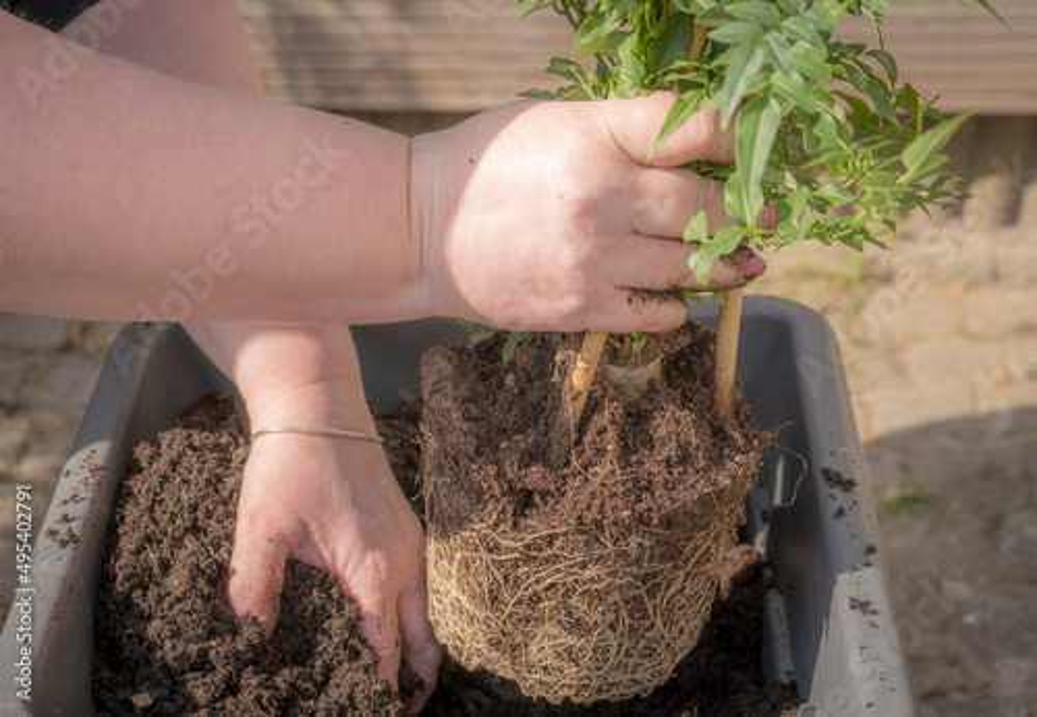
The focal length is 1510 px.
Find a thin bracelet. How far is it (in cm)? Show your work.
Position in the image: (322, 432)
Endpoints: (256, 432), (382, 438)
Apparent size = √((382 − 256)² + (438 − 432)²) = 126 px
Real size ≈ 5.8 cm
Depth = focal length × real size ÷ apparent size = 1510 × 5.8 ÷ 126 = 69.5 cm
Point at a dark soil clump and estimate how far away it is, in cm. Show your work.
Position in the image: (583, 514)
Endpoints: (542, 697), (617, 340)
Apparent size = √((617 − 542)² + (697 − 340)²) = 365 px
Real size ≈ 14.5 cm
Depth = focal length × real size ÷ apparent size = 1510 × 14.5 ÷ 365 = 60.0 cm
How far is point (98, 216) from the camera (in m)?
0.49
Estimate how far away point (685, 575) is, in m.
0.61
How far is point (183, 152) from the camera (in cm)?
50.3
